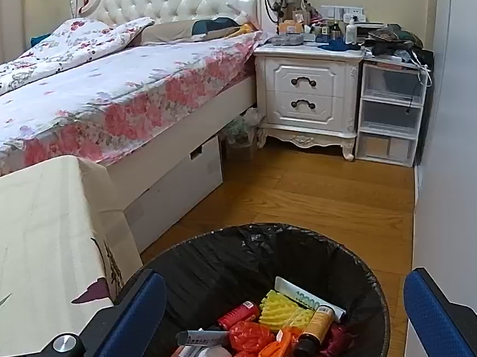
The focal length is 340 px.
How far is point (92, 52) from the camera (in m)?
1.411
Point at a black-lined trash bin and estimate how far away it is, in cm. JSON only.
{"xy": [219, 269], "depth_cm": 37.7}
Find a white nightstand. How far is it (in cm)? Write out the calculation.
Position in the image: (307, 87)
Opposite edges: (257, 96), (356, 105)
Size in the image = sqrt((356 - 257)^2 + (105 - 96)^2) = 99 px
Physical size ≈ 49.8 cm
Depth = focal length * physical size / size in the image = 340 * 49.8 / 99 = 171.0 cm
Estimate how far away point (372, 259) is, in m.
1.122
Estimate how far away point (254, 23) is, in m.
1.782
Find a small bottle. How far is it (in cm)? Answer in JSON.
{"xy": [307, 346], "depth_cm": 29.9}
